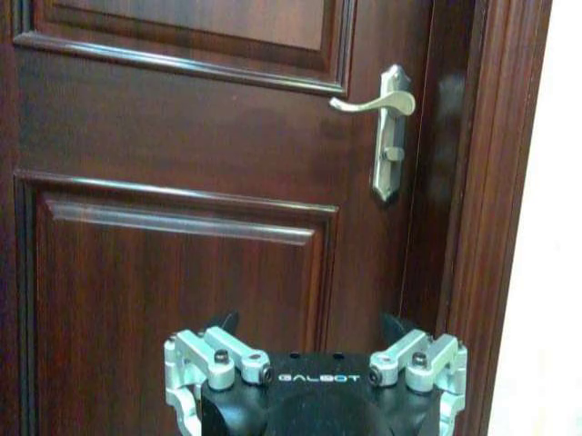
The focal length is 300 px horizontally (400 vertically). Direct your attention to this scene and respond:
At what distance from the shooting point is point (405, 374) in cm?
12.9

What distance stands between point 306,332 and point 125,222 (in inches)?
11.40

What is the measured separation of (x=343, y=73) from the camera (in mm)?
421

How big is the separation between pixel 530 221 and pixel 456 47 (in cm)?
18.8

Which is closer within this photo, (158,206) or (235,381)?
(235,381)

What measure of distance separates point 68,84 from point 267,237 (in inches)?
12.06

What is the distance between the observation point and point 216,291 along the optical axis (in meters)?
0.437

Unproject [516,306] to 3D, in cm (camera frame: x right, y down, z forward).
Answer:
(28.4, 8.2, 37.8)

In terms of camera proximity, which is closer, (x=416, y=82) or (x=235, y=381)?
(x=235, y=381)

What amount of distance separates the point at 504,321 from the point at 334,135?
275 millimetres

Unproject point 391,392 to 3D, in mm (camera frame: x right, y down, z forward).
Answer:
(40, 53, 121)

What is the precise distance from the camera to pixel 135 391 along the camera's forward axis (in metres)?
0.443

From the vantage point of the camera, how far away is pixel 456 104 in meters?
0.363

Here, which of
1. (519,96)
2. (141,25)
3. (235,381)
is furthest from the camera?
(141,25)

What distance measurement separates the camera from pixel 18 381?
0.426m

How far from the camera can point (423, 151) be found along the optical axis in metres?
0.422

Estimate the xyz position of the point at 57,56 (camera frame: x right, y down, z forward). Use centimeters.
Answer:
(-31.2, -16.2, 38.5)

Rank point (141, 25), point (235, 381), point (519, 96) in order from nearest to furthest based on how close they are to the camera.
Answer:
point (235, 381) → point (519, 96) → point (141, 25)

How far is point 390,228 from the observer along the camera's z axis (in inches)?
17.62

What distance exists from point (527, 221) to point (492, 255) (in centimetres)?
7.6

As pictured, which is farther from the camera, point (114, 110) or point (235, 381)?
point (114, 110)

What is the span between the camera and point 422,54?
42.5 centimetres

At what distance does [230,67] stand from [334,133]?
0.160 meters
